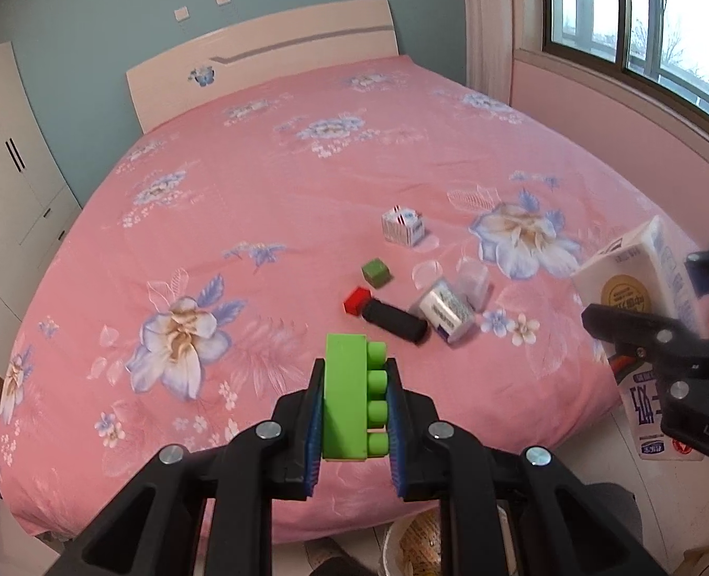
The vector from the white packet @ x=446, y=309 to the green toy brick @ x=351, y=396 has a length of 29 cm.
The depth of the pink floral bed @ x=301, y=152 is 84 cm.
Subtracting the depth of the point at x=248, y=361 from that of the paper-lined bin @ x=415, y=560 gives 16 cm.
